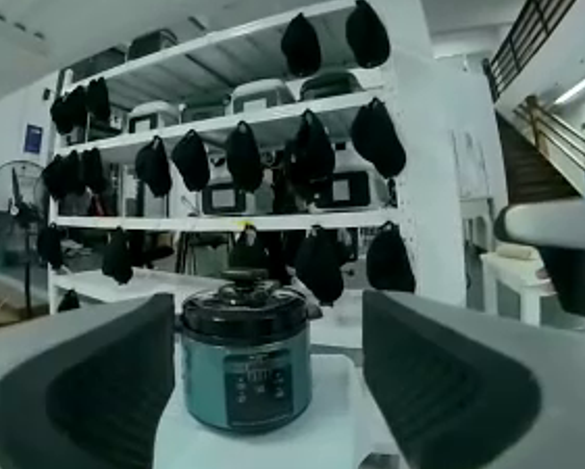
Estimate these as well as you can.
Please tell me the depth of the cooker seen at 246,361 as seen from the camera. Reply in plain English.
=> The cooker seen at 246,361 is at a depth of 0.510m.
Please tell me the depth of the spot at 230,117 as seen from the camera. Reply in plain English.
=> The spot at 230,117 is at a depth of 1.200m.
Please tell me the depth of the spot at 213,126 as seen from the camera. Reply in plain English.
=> The spot at 213,126 is at a depth of 1.225m.
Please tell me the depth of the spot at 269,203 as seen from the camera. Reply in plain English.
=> The spot at 269,203 is at a depth of 1.574m.
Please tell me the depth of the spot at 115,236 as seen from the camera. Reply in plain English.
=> The spot at 115,236 is at a depth of 1.410m.
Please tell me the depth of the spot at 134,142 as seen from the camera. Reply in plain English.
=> The spot at 134,142 is at a depth of 1.377m.
